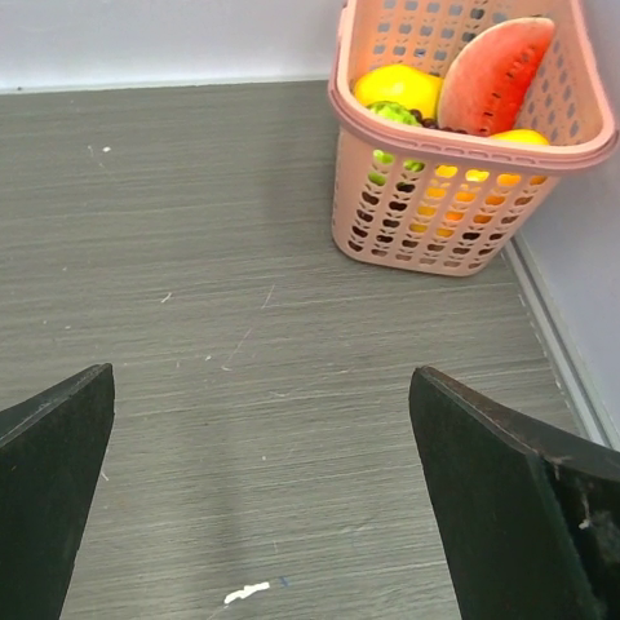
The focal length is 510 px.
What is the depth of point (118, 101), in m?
0.60
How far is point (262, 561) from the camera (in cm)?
35.1
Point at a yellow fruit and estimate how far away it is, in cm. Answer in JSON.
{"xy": [404, 84], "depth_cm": 53.2}
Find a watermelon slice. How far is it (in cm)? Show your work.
Location: (490, 76)
Endpoints: (457, 56), (528, 86)
Apparent size = √((528 - 457)² + (86 - 56)²) = 77 px
Physical size ≈ 7.4 cm
Distance = focal length × physical size / apparent size = 510 × 7.4 / 77 = 49.0 cm
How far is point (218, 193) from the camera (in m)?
0.53
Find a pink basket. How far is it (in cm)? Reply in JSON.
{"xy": [433, 220], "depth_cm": 40.0}
